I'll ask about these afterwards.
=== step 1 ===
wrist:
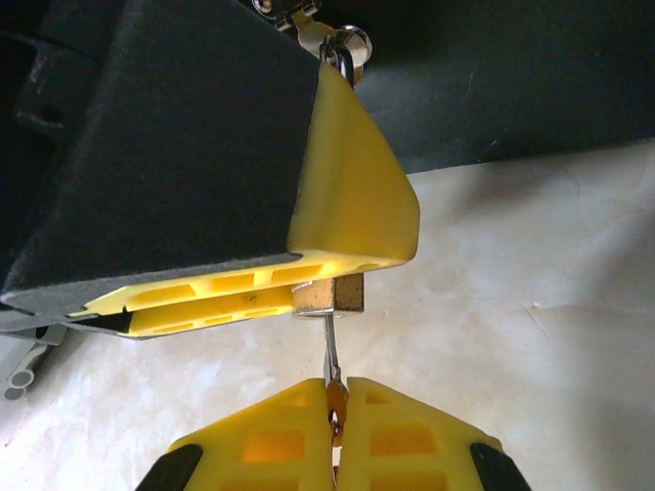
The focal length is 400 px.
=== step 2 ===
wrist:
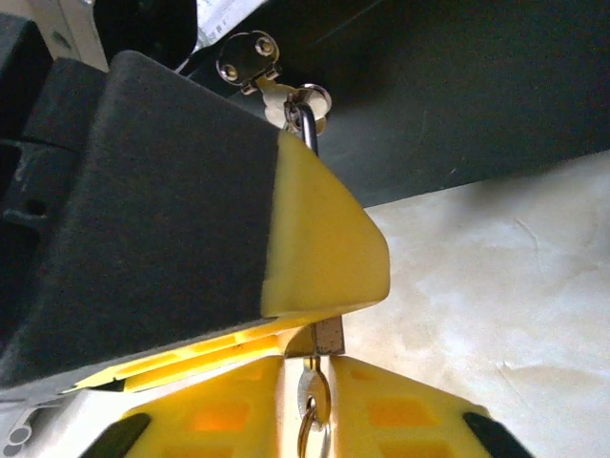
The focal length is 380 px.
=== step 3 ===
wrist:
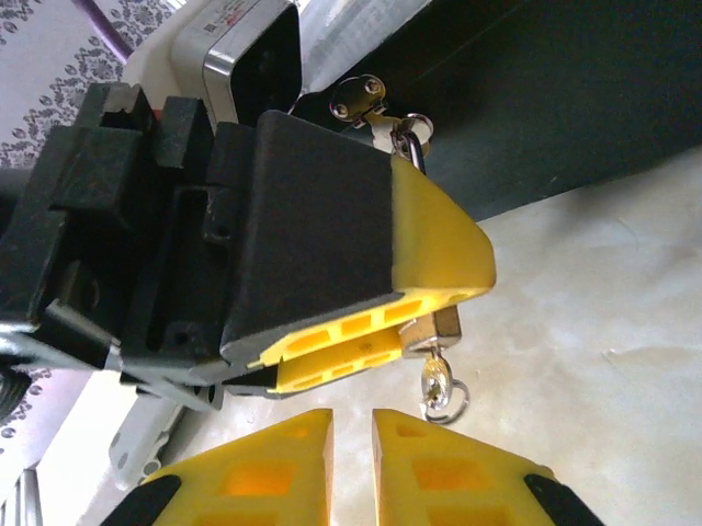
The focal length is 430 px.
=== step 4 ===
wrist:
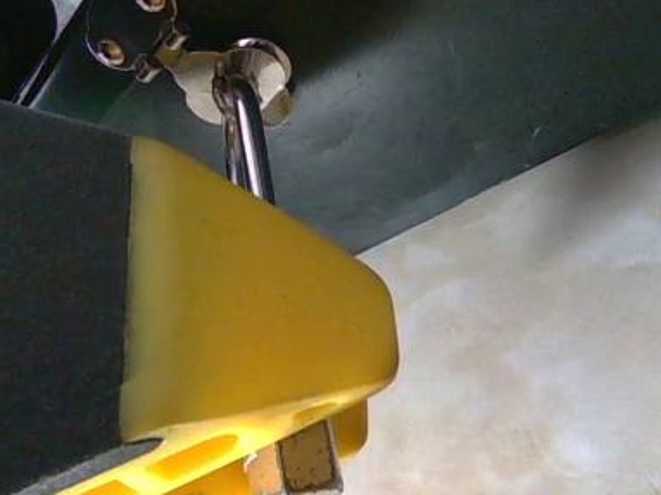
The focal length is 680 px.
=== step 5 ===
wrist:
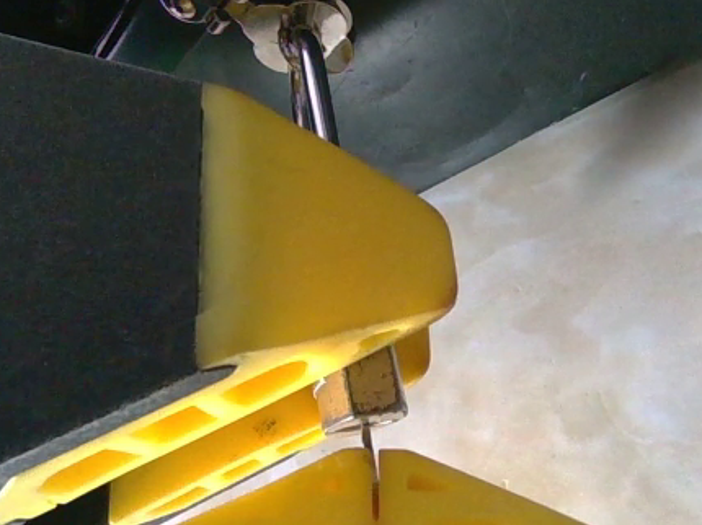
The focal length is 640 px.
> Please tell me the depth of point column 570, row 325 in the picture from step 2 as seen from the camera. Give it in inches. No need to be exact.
About 4 inches from the camera.
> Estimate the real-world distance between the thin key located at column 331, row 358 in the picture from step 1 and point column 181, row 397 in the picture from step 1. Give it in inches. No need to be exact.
About 4 inches.
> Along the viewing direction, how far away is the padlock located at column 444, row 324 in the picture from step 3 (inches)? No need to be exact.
Around 4 inches.
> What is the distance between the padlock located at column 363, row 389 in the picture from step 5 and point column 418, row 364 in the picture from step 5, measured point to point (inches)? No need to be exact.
It comes to 1 inch.
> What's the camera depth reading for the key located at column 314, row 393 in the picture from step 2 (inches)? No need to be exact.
Roughly 4 inches.
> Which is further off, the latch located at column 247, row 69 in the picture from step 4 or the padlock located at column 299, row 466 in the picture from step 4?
The latch is the farther one.
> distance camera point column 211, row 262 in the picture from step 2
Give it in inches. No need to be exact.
2 inches from the camera.
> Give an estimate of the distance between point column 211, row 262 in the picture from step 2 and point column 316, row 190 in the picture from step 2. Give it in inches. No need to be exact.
Roughly 1 inch in a straight line.
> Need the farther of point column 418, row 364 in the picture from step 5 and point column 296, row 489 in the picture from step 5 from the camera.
point column 418, row 364 in the picture from step 5
